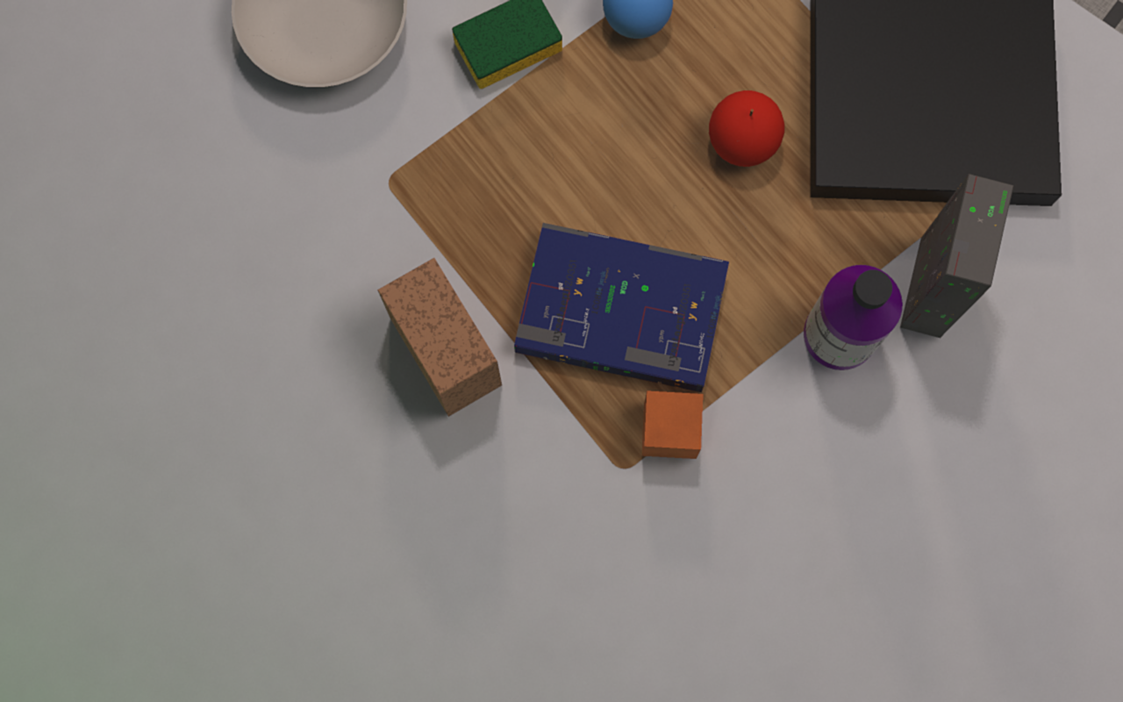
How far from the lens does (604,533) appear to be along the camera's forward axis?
51.66 inches

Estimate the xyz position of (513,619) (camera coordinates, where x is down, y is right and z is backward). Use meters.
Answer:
(0.236, -0.042, -1.294)

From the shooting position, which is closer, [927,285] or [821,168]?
[927,285]

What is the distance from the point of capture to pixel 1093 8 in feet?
7.386

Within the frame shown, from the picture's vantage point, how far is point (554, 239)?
135.0 cm

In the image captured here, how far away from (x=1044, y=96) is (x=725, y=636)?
0.582 m

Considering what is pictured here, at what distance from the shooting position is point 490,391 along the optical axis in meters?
1.341

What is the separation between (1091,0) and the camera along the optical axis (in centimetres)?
225.4

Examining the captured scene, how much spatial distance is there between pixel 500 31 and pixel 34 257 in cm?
48.5

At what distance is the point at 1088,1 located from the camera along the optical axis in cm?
225.4

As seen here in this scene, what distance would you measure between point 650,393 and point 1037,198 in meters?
0.410

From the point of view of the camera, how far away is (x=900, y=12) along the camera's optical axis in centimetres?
139.6

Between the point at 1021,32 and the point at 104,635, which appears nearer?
the point at 104,635

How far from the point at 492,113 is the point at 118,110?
1.173 feet

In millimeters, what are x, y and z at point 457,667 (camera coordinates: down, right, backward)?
(275, -91, -1285)

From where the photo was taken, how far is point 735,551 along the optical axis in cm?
130.8
